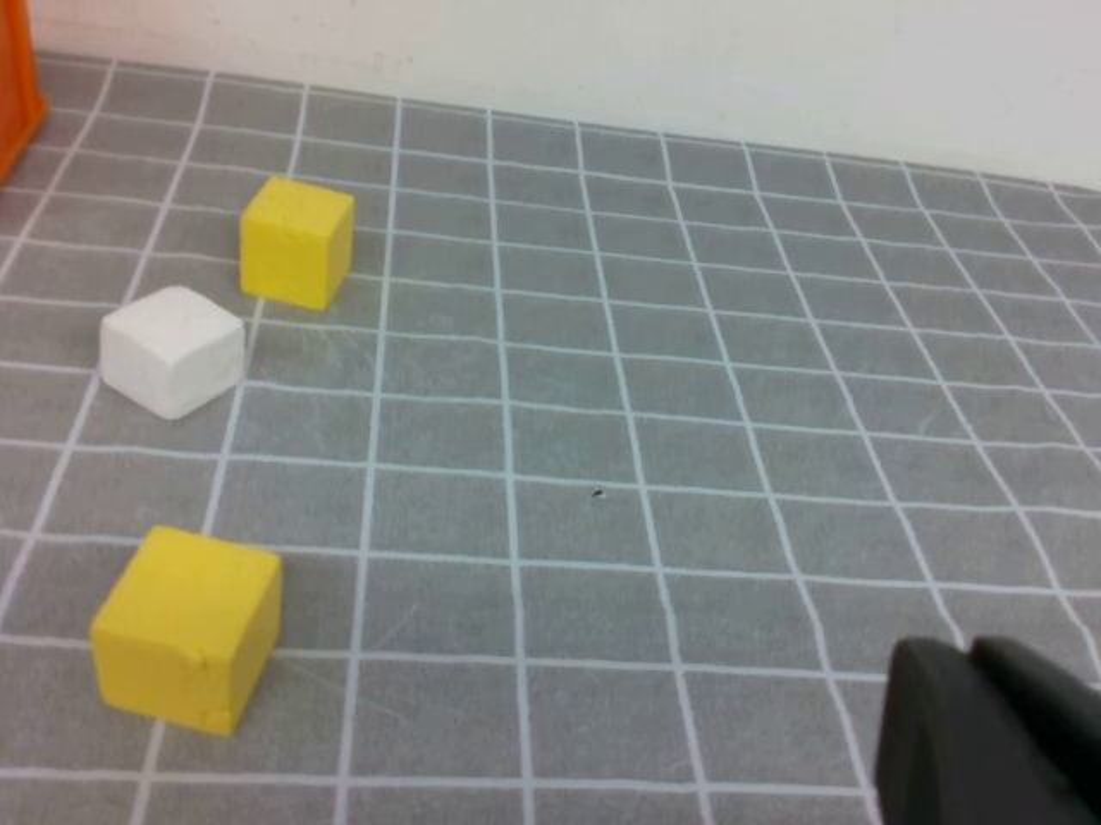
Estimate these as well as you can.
Could a parallel gripper set to 2.9 in close around the yellow cube at (184, 628)?

yep

